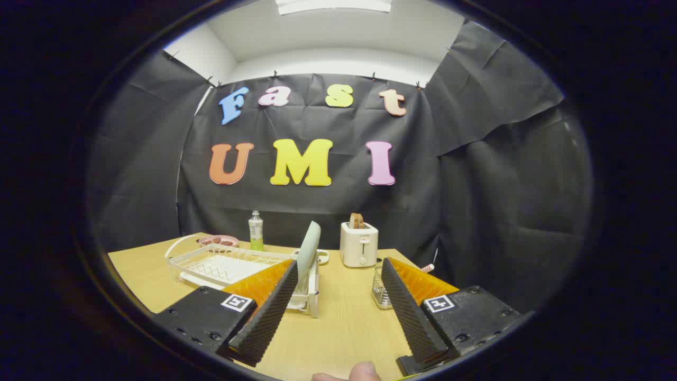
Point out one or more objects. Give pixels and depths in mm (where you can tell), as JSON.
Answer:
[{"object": "table", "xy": [338, 328]}, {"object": "pale green plate", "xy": [308, 247]}, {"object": "toaster", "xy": [359, 244], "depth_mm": 569}, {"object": "white dish rack", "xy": [227, 264], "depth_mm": 419}, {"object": "wire basket", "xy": [380, 290]}]

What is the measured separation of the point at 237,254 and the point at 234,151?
2.393 feet

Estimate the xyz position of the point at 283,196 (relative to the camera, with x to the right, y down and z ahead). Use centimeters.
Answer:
(-33.1, 1.0, 89.9)

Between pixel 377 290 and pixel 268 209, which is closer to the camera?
pixel 377 290

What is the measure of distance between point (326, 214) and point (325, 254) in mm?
287

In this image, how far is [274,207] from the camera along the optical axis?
2.906ft

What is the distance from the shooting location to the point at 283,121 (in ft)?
3.047

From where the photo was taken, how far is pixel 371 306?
0.986ft

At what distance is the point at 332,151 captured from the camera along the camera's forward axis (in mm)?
962

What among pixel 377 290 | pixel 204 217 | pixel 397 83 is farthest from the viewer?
pixel 397 83

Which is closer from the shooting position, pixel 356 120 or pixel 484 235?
pixel 484 235

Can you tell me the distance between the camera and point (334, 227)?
3.005 ft

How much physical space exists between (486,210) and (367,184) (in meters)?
0.672

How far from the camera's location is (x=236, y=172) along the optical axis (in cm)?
86.5

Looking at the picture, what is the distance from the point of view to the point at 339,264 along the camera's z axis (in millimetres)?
602

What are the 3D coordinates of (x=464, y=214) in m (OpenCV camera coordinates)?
(0.649, 0.120, 0.738)

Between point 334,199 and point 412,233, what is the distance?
1.739 feet

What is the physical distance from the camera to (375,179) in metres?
0.970
